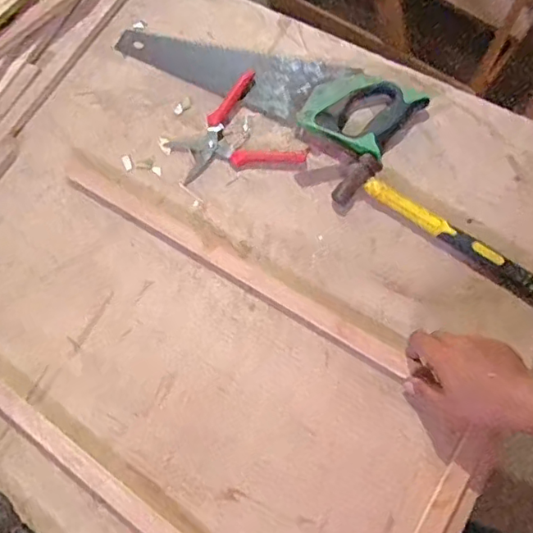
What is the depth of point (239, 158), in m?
0.728
